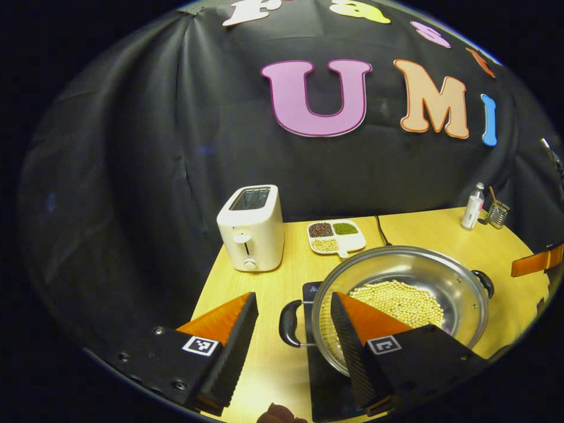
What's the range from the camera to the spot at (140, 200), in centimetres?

Approximately 42.4 centimetres

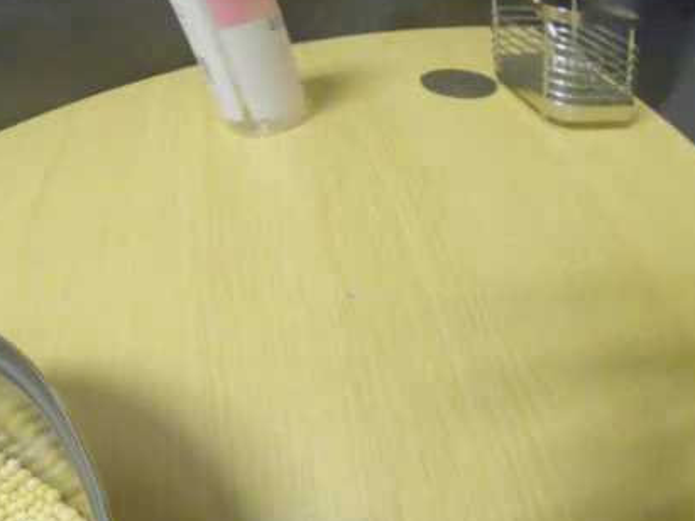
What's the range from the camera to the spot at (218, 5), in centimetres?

Approximately 28.4 centimetres

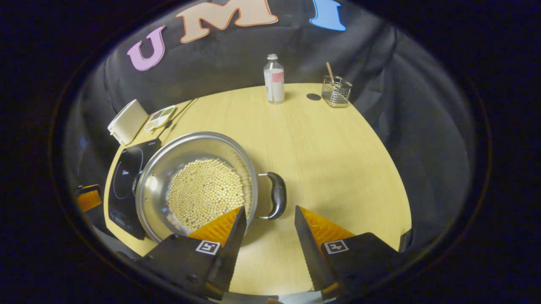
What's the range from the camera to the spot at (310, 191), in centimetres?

Approximately 24.5 centimetres

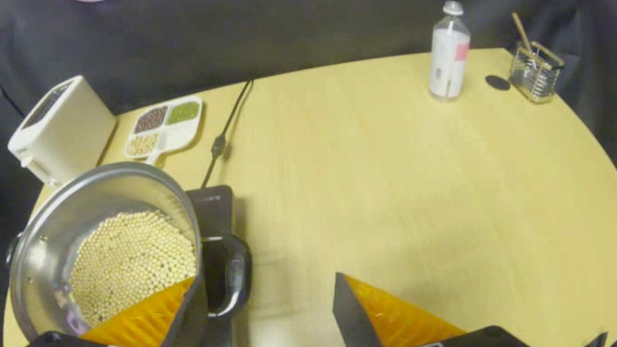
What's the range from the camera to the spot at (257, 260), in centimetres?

Approximately 33.1 centimetres

